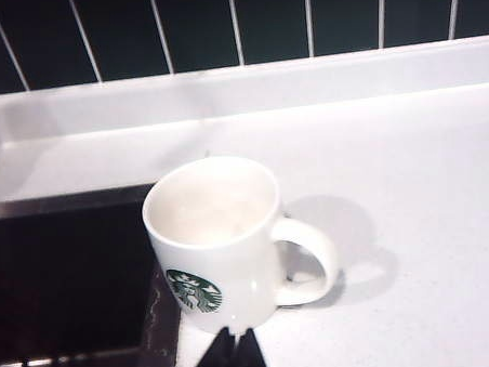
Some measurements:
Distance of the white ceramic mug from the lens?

35.3 centimetres.

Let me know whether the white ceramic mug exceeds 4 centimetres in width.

Yes.

